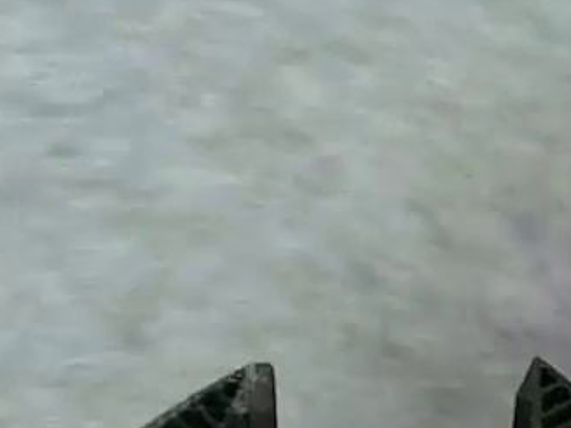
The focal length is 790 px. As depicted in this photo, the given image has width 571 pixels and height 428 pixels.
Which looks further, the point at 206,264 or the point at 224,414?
the point at 206,264

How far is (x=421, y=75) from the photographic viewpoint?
26.9cm

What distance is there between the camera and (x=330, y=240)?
0.831 ft

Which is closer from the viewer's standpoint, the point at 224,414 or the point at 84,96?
the point at 224,414

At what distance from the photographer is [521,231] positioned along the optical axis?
0.854ft

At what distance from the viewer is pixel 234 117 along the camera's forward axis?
261 millimetres

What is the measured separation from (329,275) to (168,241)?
52 millimetres

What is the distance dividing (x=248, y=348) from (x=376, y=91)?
3.74 inches

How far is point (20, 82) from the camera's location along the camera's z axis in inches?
10.11

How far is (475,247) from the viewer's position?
257mm

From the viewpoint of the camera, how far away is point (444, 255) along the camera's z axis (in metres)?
0.255

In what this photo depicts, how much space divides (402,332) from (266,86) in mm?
92

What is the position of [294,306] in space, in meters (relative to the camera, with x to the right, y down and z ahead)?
(0.003, 0.029, 0.247)

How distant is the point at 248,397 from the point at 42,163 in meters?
0.154

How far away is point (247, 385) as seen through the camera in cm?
12.5

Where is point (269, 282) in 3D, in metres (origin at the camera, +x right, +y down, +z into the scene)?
(-0.005, 0.021, 0.249)

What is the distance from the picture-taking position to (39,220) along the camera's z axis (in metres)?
0.248

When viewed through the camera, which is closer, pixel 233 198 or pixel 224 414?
pixel 224 414

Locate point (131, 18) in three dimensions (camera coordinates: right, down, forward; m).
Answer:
(-0.050, -0.064, 0.265)

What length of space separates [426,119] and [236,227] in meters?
0.073

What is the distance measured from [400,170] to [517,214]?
41mm
